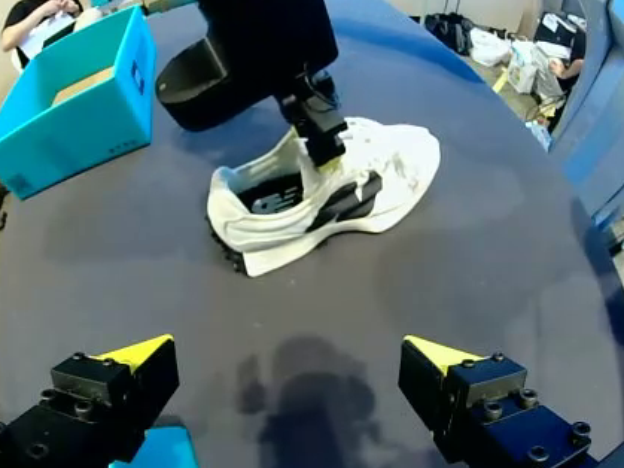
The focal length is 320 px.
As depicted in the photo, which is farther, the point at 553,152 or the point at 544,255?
the point at 553,152

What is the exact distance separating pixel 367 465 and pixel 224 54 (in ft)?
1.168

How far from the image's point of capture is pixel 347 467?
24.6 cm

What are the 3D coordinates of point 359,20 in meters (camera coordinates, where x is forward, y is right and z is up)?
(0.635, 0.126, 0.517)

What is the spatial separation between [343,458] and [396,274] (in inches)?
8.04

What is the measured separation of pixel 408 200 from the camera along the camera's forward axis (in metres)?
0.351

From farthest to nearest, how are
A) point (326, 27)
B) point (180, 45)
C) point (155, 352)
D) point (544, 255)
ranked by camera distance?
point (180, 45), point (544, 255), point (326, 27), point (155, 352)

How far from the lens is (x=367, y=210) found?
0.331 m

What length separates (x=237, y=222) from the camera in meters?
0.278

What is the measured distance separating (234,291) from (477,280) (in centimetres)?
28.0

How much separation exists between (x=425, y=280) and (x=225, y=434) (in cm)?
26.8

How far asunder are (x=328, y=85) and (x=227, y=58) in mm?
67

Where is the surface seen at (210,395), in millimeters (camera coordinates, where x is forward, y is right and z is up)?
(279, -100, -166)

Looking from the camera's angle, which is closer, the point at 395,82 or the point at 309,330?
the point at 309,330

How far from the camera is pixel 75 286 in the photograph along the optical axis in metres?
0.329

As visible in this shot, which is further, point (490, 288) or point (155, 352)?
point (490, 288)

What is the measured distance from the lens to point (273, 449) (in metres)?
0.255

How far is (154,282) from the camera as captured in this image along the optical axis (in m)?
0.336

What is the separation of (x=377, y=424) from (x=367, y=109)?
0.433 meters

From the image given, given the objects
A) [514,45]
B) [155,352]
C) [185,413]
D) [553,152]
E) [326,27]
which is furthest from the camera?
[514,45]

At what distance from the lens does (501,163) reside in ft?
1.372

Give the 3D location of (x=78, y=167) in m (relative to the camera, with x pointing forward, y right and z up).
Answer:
(0.410, -0.386, 0.108)

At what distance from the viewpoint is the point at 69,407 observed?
0.052m
